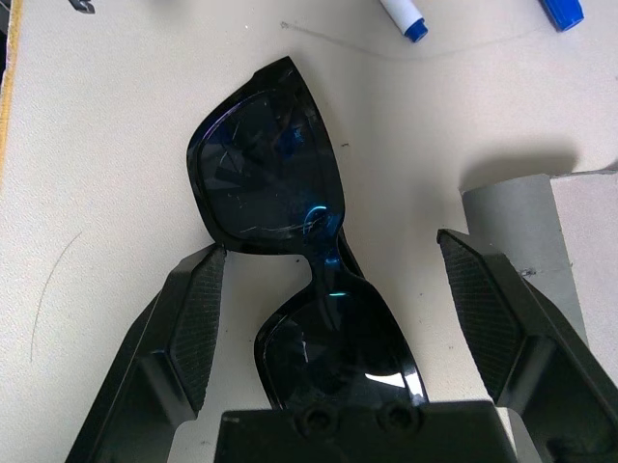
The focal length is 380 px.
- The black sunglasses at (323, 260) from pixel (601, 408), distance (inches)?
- It's about 3.4 in.
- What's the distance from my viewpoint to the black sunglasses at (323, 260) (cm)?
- 13.6 cm, roughly.
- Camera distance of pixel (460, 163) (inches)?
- It's about 6.1 in away.
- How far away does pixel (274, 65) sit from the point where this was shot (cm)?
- About 14.2 cm.
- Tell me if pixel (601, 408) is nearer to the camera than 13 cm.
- yes
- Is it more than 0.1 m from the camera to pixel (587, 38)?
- yes
